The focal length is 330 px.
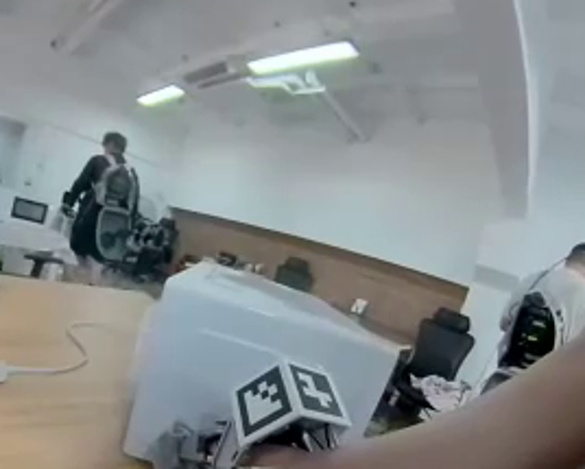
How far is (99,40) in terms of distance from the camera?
4236 mm

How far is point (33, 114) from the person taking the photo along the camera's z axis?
168.13 inches

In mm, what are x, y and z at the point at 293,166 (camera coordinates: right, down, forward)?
(24, -933, 4643)

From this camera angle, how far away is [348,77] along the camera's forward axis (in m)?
3.63

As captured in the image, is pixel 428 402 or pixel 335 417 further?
pixel 428 402

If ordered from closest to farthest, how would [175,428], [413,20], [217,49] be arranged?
[175,428]
[413,20]
[217,49]

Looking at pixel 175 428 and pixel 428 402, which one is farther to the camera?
pixel 428 402

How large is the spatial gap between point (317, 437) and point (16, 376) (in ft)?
1.68

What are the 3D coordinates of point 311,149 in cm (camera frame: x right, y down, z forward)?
(26.0, -115.1, 456.8)

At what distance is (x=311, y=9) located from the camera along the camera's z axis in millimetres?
3067

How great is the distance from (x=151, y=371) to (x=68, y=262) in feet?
7.43

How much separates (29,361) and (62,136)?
18.583 feet

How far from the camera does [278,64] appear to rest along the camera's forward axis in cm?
314.4

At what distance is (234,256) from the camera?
486.2 cm

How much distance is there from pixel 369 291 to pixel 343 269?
1.388 feet

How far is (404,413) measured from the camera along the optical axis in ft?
8.18

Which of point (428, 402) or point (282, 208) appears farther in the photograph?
point (282, 208)

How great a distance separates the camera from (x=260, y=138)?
16.785 feet

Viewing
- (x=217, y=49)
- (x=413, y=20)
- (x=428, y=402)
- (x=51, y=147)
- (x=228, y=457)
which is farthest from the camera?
(x=51, y=147)

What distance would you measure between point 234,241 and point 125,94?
10.872 ft

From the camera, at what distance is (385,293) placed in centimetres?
365.3

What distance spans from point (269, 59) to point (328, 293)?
2624 mm

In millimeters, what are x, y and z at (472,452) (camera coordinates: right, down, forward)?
(129, 140, 186)
